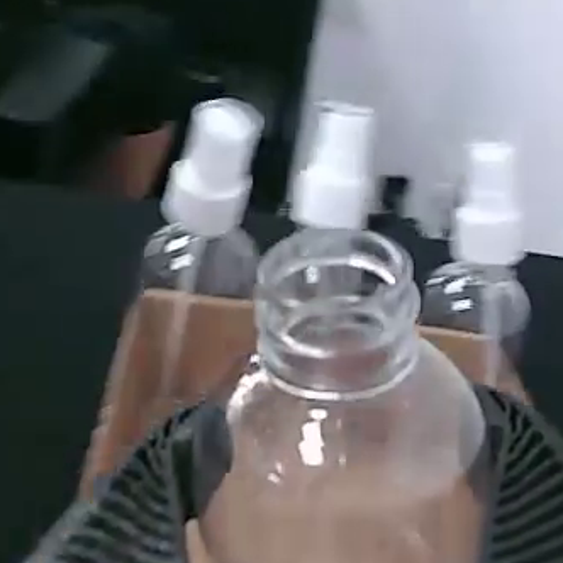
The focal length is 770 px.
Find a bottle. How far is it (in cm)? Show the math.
Pixel: (345, 521)
Edges: (235, 390), (484, 424)
Apparent size = √((484 - 235)² + (424 - 390)²) = 251 px
Real size ≈ 3.6 cm
Distance = focal length · real size / apparent size = 770 · 3.6 / 251 = 11.0 cm
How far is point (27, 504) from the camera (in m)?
0.265
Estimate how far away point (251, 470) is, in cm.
10.4
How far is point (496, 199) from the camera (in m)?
0.298
